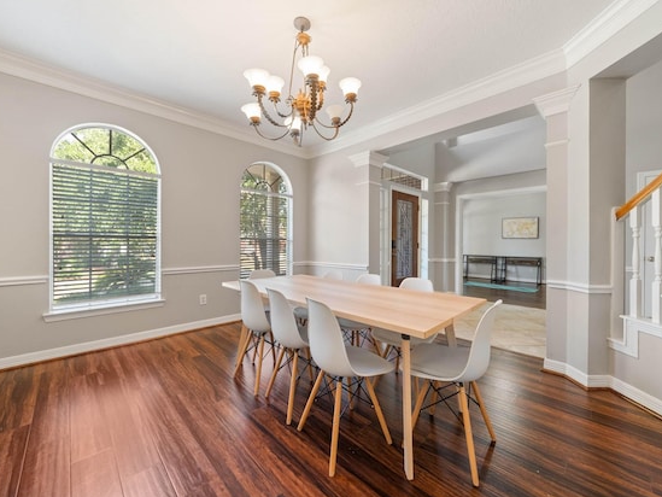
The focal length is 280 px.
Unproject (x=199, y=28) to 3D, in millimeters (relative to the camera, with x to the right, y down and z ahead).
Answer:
(-970, -1648, 2197)

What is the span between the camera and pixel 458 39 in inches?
84.8

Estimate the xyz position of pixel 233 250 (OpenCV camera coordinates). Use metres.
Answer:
(-1.35, 0.02, 4.11)

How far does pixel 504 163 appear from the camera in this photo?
185 inches

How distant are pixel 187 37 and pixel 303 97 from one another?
110 centimetres

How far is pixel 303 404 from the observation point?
202 cm

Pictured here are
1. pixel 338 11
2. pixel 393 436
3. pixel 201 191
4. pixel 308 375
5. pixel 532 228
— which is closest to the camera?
pixel 393 436

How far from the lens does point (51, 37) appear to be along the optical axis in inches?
95.1

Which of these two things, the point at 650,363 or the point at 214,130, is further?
the point at 214,130

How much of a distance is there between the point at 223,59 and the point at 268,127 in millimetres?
1483

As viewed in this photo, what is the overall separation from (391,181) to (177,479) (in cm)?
466

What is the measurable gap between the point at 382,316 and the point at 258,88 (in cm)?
165

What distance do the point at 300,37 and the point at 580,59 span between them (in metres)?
2.20

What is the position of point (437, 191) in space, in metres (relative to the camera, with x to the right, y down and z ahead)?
(2.22, -1.18, 5.71)

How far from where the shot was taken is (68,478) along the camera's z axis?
147cm

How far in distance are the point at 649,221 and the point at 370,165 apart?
3396mm

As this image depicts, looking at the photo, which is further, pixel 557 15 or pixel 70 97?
pixel 70 97

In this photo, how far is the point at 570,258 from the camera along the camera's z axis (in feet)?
7.24

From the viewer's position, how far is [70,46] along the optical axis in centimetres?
251

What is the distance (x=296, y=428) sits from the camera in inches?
69.2

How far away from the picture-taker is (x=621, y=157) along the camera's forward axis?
2.08 metres

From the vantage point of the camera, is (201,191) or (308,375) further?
(201,191)

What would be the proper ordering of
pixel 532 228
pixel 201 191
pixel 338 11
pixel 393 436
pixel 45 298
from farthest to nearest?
pixel 532 228, pixel 201 191, pixel 45 298, pixel 338 11, pixel 393 436
